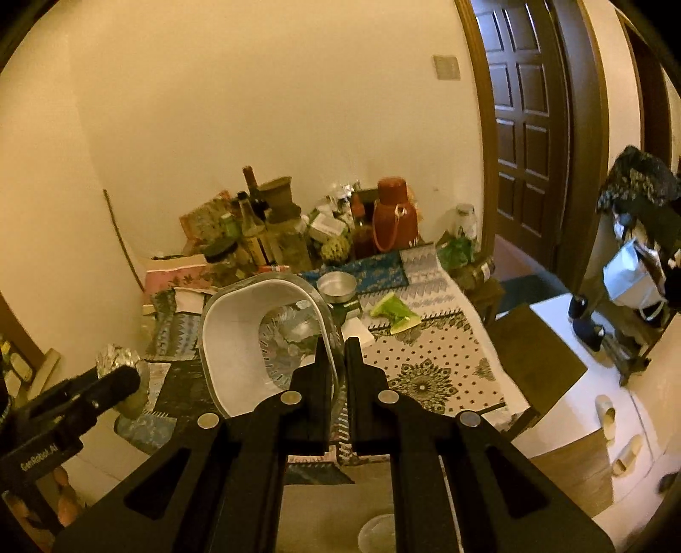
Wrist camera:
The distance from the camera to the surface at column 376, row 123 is 0.688 meters.
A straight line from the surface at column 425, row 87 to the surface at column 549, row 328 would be 0.839 meters long.
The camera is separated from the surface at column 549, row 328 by 0.601 meters.
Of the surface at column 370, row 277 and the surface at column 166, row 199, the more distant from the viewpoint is the surface at column 166, row 199.
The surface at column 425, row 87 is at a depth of 0.607 meters.
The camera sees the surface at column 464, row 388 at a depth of 0.321 meters.
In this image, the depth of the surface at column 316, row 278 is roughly 0.606 meters.
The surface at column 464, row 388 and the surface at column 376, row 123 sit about 0.736 meters from each other.
